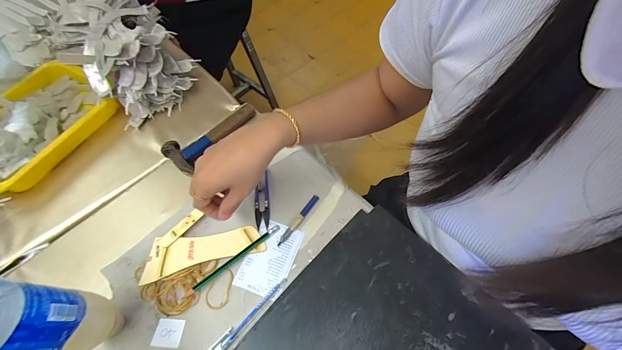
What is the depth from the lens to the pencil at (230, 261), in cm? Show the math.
Opposite edges: (187, 294), (278, 226)
Actual size across the line of sight ≈ 15.2 cm
Size in the image = √((278 − 187)² + (294 − 226)²) = 114 px
Focal length ≈ 300 px
Distance = focal length × actual size / size in the image = 300 × 15.2 / 114 = 40.0 cm
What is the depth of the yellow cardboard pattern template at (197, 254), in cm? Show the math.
Opposite edges: (141, 274), (260, 235)
Actual size across the line of sight ≈ 17.2 cm
Size in the image = √((260 − 141)² + (274 − 235)²) = 125 px
Distance = focal length × actual size / size in the image = 300 × 17.2 / 125 = 41.3 cm
